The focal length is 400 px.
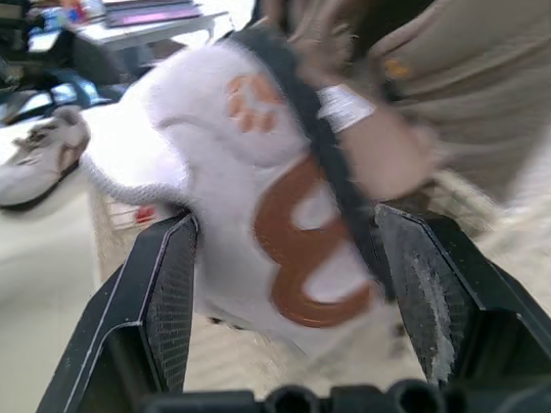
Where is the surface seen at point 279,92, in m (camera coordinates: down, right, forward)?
(-0.032, 0.001, 0.112)

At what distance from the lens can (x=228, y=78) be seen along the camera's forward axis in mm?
109

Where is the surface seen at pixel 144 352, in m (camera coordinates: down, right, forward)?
(0.023, -0.021, 0.062)

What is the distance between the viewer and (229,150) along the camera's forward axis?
106 mm

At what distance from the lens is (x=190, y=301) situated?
0.316 ft

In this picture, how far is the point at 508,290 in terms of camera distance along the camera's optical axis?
6.6 centimetres

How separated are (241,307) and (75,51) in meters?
0.228

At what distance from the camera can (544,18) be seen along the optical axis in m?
0.107

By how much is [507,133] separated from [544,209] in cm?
4.2

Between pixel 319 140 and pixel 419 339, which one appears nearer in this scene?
pixel 419 339

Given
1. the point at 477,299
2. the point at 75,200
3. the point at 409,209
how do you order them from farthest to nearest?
1. the point at 75,200
2. the point at 409,209
3. the point at 477,299

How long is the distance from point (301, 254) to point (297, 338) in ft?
0.087

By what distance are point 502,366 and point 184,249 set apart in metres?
0.067

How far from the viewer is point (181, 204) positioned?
0.101m

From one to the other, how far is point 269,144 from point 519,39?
2.92 inches

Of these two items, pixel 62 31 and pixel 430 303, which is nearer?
pixel 430 303

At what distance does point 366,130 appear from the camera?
12.1 cm

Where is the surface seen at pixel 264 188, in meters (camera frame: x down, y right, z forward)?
(-0.005, -0.003, 0.108)

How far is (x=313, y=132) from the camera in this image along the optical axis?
0.113 m

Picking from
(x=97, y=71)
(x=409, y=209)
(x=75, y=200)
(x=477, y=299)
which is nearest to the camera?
(x=477, y=299)

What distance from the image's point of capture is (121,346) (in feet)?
0.198

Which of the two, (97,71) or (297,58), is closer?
(297,58)

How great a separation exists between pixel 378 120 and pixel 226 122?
1.92 inches
